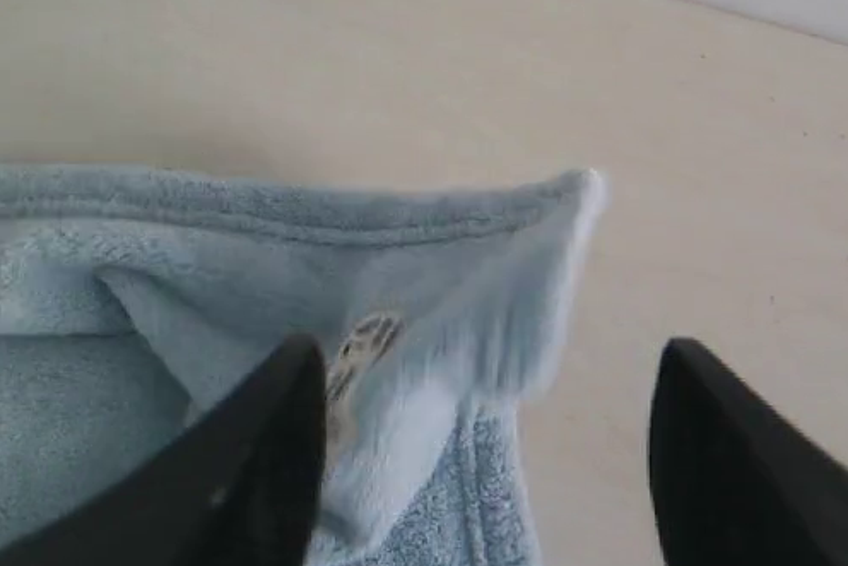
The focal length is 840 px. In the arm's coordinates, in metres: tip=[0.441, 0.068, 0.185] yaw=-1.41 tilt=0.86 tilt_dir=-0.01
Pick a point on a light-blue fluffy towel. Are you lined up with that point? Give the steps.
Light-blue fluffy towel: at (123, 293)
Where the gripper would land if lowered vertically: (375, 529)
Gap right in the picture ~ -0.090 m
Gap up in the picture ~ 0.070 m
Picture right, in the arm's axes = (cos(yaw), sin(yaw)) = (cos(-1.41), sin(-1.41)) = (0.160, -0.987)
Picture up, in the arm's axes = (-sin(yaw), cos(yaw)) = (0.987, 0.160)
Move = gap right * picture right + gap up * picture up = -0.090 * (0.160, -0.987) + 0.070 * (0.987, 0.160) = (0.055, 0.100) m
Goal = tip + move = (0.441, 0.068) + (0.055, 0.100) = (0.496, 0.168) m
Length of the move = sqrt(0.055**2 + 0.100**2) = 0.114 m
Lined up (within 0.02 m)? 0.114 >= 0.02, so no
